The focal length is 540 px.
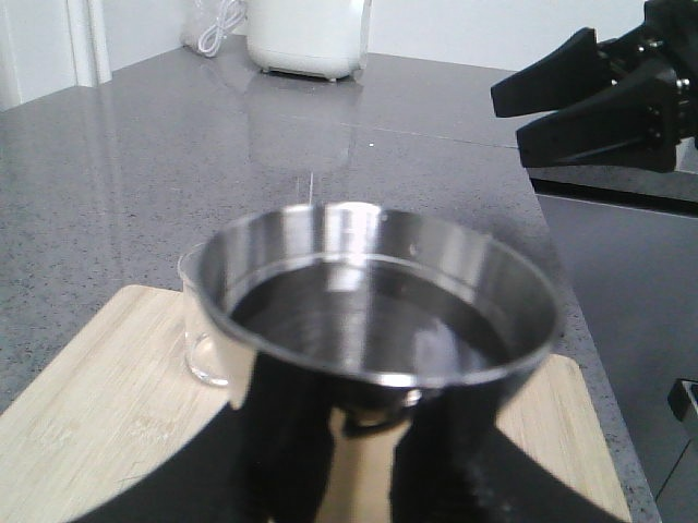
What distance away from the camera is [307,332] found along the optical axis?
107mm

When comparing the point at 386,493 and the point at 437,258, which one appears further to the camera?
the point at 437,258

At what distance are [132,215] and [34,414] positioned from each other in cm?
23.5

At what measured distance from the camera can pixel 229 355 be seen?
65 mm

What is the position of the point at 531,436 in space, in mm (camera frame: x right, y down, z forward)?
(87, 95, 260)

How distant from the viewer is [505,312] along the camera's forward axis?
0.097m

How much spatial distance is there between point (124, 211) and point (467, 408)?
1.462 ft

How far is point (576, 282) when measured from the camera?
0.810 meters

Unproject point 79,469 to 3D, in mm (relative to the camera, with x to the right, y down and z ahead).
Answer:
(-111, 94, 222)

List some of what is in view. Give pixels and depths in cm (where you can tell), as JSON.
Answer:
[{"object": "white appliance", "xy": [305, 33], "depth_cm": 88.8}, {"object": "steel jigger", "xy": [376, 304], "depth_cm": 11.6}, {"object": "beaker", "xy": [203, 326]}]

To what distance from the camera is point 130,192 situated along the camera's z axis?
0.490 metres

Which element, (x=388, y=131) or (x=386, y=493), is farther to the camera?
(x=388, y=131)

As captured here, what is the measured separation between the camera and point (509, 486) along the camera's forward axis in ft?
0.227

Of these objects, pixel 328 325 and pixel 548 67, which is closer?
pixel 328 325

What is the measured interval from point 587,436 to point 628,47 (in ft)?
0.755

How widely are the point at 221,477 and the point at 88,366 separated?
9.21 inches

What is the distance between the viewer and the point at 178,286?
370 mm

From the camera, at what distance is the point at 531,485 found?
7.0 cm
